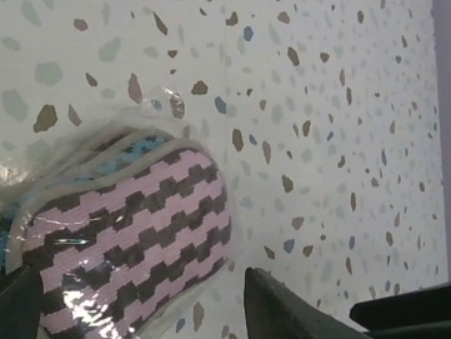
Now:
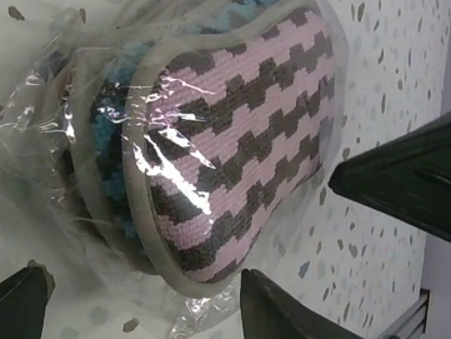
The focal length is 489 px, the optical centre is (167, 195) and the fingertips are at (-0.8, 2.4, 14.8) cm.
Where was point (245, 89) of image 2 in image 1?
[110, 216]
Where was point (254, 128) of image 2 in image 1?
[121, 243]
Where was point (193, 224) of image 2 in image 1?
[59, 315]
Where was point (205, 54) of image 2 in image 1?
[72, 197]
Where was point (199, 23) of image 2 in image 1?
[90, 170]
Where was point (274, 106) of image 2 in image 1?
[144, 226]
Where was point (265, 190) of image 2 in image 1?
[140, 288]
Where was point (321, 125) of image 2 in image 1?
[209, 234]
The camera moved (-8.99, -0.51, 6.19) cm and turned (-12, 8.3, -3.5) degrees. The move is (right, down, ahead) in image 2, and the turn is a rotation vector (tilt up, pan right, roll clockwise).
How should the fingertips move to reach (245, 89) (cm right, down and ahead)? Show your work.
Same point in image 1: (110, 216)
Lens distortion: small
Without the rotation = (110, 216) rotated by (12, -8.3, 3.5) degrees = (37, 106)
Shift in x = 37 − 245 = -208 px
Pixels from centre = 37 − 167 = -130 px
Depth = (focal length × move right − pixels from centre × move ahead) ÷ shift = (489 × (-8.99) − (-130) × 6.19) ÷ (-208) = (-4396.11 − (-804.7)) ÷ (-208) = -3591.41 ÷ (-208) = 17.3 cm
Right of the camera = (x − centre x) × depth ÷ focal length = (245 − 167) × 17.3 ÷ 489 = 2.8 cm
Down from the camera = (y − centre y) × depth ÷ focal length = (89 − 195) × 17.3 ÷ 489 = -3.8 cm
Offset = (right, down, depth) − fingertips = (2.8, -3.8, 17.3) − (-0.8, 2.4, 14.8) = (3.6, -6.2, 2.5) cm
If I closed now, would that point be between the fingertips? no
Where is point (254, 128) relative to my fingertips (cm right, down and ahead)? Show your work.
Same point in image 1: (121, 243)
Lens distortion: small
Without the rotation = (121, 243) rotated by (12, -8.3, 3.5) degrees = (48, 135)
Shift in x = 48 − 254 = -206 px
Pixels from centre = 48 − 167 = -119 px
Depth = (focal length × move right − pixels from centre × move ahead) ÷ shift = (489 × (-8.99) − (-119) × 6.19) ÷ (-206) = (-4396.11 − (-736.61)) ÷ (-206) = -3659.5 ÷ (-206) = 17.8 cm
Right of the camera = (x − centre x) × depth ÷ focal length = (254 − 167) × 17.8 ÷ 489 = 3.2 cm
Down from the camera = (y − centre y) × depth ÷ focal length = (128 − 195) × 17.8 ÷ 489 = -2.4 cm
Offset = (right, down, depth) − fingertips = (3.2, -2.4, 17.8) − (-0.8, 2.4, 14.8) = (4.0, -4.8, 3.0) cm
If I closed now, would that point be between the fingertips? no
